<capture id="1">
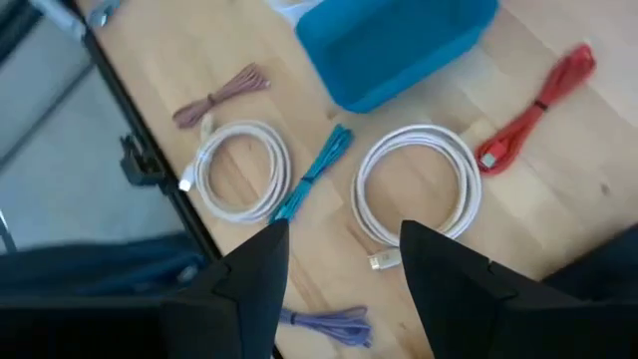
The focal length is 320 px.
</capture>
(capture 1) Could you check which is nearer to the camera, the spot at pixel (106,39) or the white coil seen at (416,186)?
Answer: The white coil seen at (416,186).
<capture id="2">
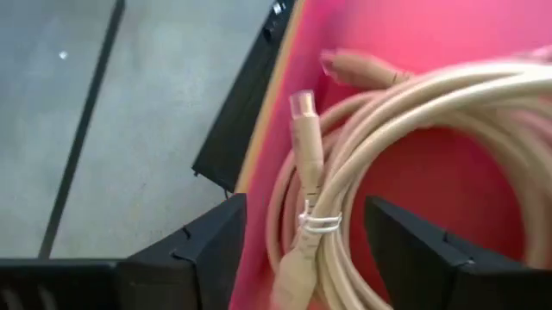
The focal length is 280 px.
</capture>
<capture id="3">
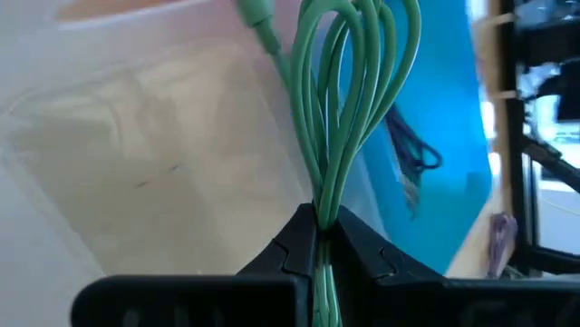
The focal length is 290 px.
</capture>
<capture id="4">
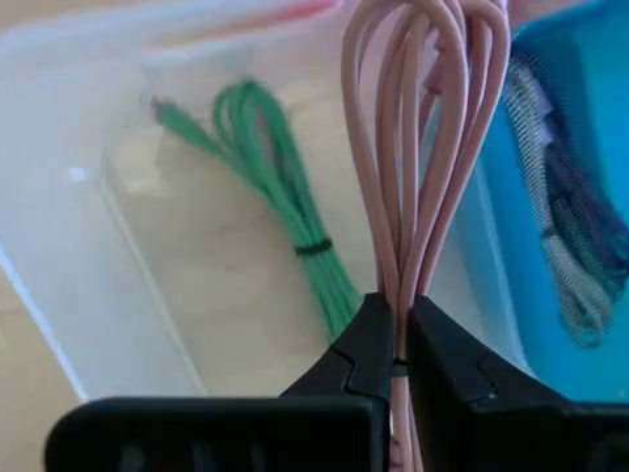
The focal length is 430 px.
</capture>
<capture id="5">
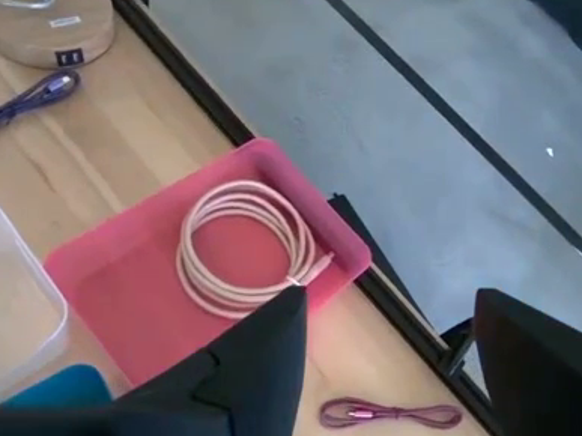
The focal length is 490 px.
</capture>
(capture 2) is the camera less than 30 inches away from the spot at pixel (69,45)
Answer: No.
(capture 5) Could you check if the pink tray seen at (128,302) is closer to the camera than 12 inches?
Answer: No.
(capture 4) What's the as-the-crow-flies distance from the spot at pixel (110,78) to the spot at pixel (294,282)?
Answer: 4.2 inches.
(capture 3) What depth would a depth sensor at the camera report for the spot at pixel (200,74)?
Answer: 6.1 inches.
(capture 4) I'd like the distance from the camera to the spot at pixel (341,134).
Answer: 7.4 inches.
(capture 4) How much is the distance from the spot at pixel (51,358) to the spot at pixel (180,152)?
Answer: 3.7 inches.
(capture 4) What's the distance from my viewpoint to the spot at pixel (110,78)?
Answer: 6.4 inches.
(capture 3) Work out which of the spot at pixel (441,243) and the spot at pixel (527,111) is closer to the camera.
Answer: The spot at pixel (441,243).
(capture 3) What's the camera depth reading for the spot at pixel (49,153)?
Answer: 4.6 inches.
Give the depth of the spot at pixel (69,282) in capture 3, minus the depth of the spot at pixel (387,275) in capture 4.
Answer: 1.1 inches.
